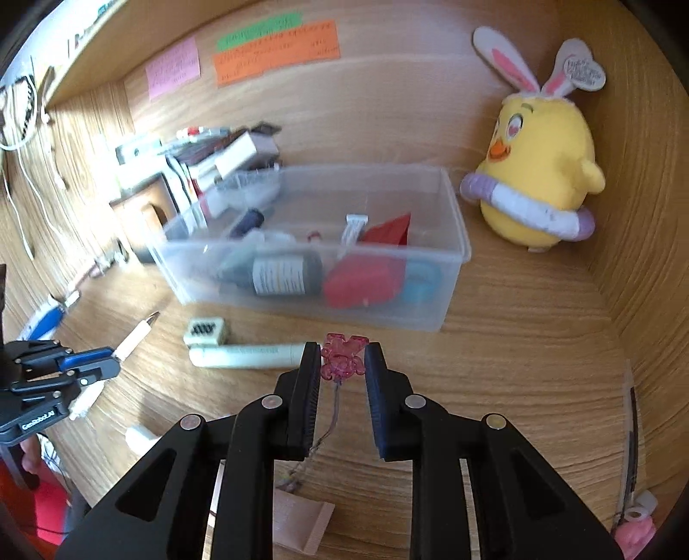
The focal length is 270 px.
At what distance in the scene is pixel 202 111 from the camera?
1.140 feet

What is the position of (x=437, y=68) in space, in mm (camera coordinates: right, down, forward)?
(125, -281, 241)

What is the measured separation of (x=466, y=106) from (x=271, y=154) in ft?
0.952

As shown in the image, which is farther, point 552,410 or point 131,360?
point 131,360

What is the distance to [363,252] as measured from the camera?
151 mm

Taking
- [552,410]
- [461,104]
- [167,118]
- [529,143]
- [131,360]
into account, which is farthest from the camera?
[167,118]

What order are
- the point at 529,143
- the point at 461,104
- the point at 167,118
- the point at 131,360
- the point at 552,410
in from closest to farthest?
the point at 552,410, the point at 529,143, the point at 131,360, the point at 461,104, the point at 167,118

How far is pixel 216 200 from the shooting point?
276 millimetres

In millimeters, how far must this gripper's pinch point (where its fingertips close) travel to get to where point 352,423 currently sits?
50

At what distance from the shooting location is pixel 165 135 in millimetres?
385

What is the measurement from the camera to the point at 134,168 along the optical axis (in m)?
0.284

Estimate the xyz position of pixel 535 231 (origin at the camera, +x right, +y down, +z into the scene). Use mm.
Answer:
(183, -51, 197)

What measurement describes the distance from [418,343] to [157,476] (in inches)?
6.88

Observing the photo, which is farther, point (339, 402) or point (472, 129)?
point (472, 129)

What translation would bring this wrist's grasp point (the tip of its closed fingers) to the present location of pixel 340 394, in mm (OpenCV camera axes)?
(-1, 34, 33)

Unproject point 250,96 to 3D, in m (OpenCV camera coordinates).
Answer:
(-0.140, -0.296, 0.322)

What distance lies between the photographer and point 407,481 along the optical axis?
0.114m

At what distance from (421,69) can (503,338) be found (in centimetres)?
33.1

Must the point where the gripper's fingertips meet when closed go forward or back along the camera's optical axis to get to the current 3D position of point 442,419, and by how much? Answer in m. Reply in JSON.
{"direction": "back", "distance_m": 0.063}

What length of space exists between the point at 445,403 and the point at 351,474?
2.83 inches

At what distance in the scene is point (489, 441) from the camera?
0.055 meters

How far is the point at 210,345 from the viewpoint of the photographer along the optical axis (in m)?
0.184

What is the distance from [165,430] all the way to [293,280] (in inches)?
6.00

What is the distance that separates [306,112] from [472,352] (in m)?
0.370

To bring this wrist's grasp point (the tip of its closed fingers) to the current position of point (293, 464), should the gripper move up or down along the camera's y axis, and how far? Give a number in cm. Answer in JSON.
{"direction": "down", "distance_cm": 6.8}

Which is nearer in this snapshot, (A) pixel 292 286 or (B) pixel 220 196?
(A) pixel 292 286

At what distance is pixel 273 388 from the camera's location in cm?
16.9
